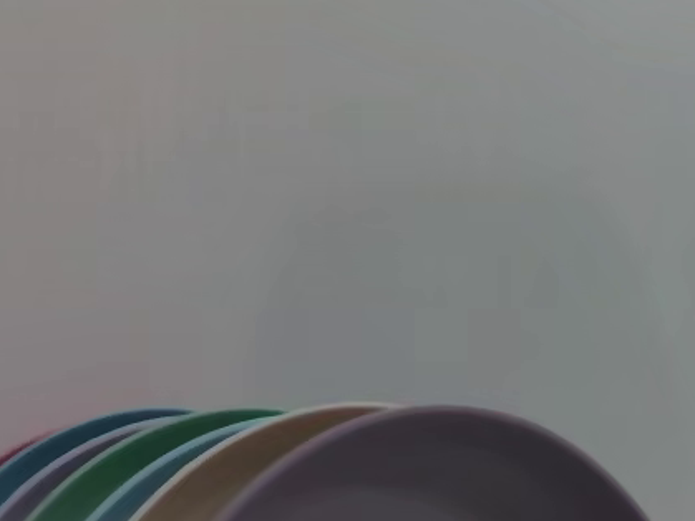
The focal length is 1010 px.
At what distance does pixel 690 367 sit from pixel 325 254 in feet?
0.63

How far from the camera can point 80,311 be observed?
453 millimetres

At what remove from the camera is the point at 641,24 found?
0.52 m

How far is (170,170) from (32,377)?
0.361ft

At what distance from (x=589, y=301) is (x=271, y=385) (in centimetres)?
16.3

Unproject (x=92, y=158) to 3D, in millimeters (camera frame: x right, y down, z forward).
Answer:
(-113, -45, 461)

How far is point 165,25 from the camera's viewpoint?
18.74 inches

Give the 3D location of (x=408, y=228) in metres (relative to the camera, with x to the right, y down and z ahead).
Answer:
(0.030, -0.016, 0.490)

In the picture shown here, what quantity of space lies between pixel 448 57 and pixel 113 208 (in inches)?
7.03

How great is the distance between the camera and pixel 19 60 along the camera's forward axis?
1.489 feet

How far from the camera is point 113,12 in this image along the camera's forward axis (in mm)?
469

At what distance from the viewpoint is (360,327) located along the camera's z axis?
479mm

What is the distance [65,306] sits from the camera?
1.481 feet

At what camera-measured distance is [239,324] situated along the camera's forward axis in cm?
47.2

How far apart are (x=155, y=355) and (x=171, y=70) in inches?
5.19

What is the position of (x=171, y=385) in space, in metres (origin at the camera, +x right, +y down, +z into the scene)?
(-0.079, 0.056, 0.459)

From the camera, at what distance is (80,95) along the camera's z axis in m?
0.46

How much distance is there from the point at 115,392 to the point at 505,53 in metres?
0.25
